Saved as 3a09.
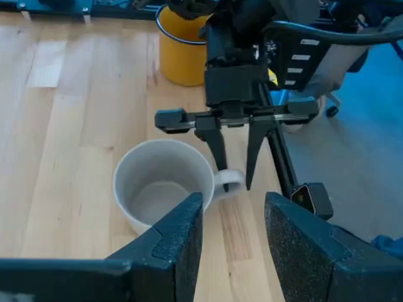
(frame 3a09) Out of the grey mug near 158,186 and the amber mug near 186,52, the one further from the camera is the amber mug.
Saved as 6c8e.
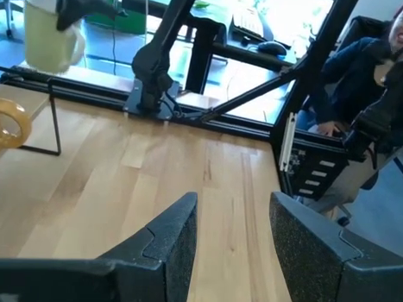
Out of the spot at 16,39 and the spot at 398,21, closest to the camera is the spot at 398,21.
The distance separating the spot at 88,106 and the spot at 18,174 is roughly 10.6 inches.
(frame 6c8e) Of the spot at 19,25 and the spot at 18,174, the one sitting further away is the spot at 19,25.
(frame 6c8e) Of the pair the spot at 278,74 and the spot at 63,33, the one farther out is the spot at 278,74.
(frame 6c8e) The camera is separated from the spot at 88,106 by 29.6 inches.
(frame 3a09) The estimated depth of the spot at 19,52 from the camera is 19.1 inches.
